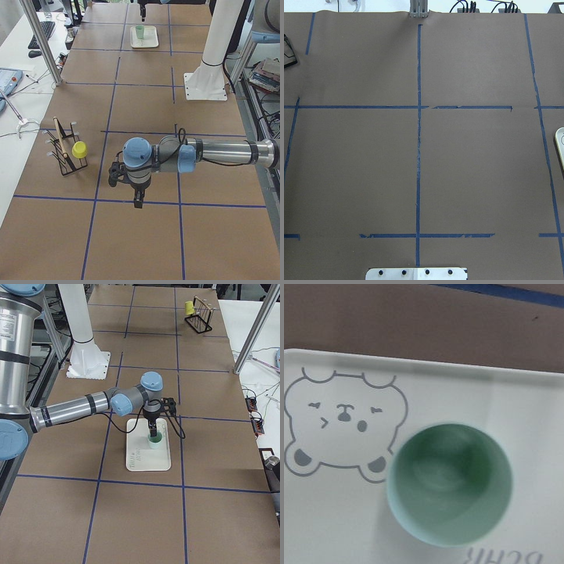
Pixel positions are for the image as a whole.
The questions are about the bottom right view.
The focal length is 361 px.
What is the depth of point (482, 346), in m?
0.30
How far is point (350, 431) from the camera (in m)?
0.30
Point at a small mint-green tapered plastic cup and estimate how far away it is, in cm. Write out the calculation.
Position in the image: (448, 482)
Edge pixels: (450, 423), (450, 546)
Size in pixels = 546 - 423 = 123 px
Physical size: about 10.0 cm
Depth = focal length * physical size / size in pixels = 361 * 10.0 / 123 = 29.3 cm
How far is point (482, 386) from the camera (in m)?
0.30
